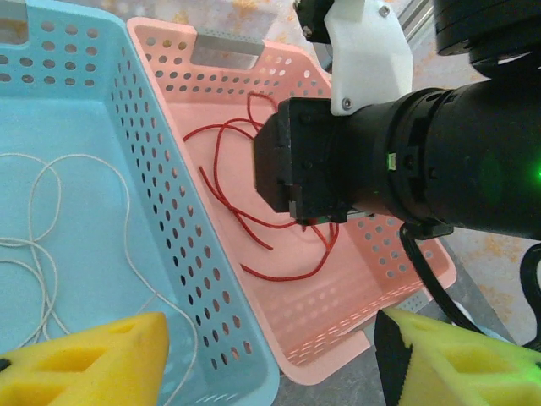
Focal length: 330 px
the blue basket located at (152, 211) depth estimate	259mm
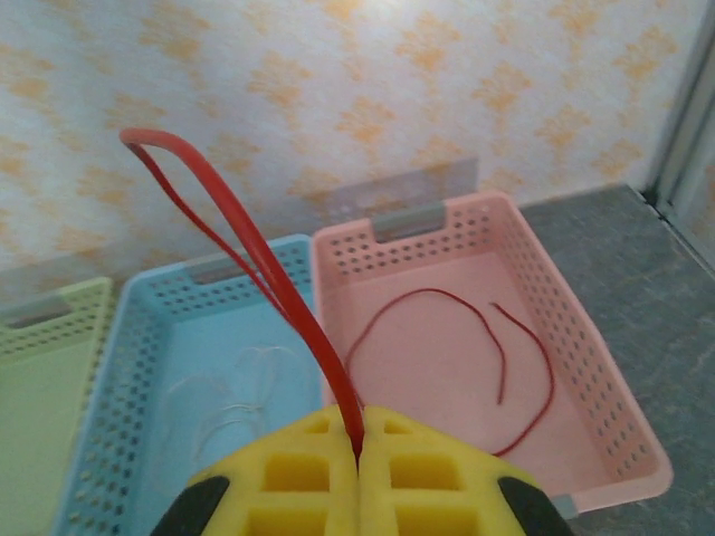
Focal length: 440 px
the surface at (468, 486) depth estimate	62mm
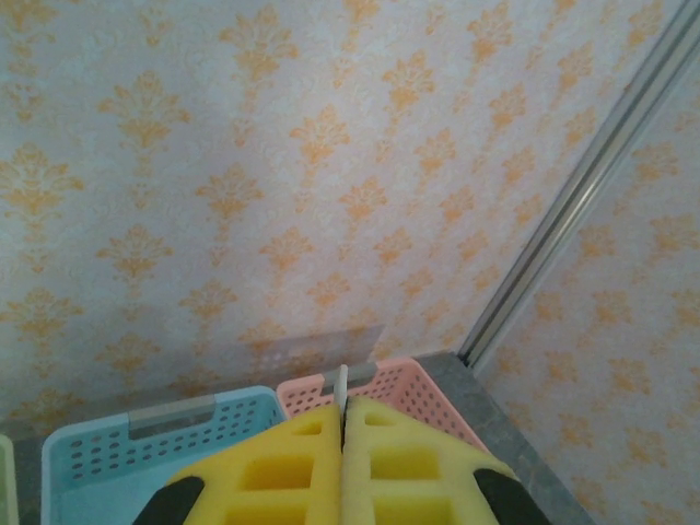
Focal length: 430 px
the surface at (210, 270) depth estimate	416mm
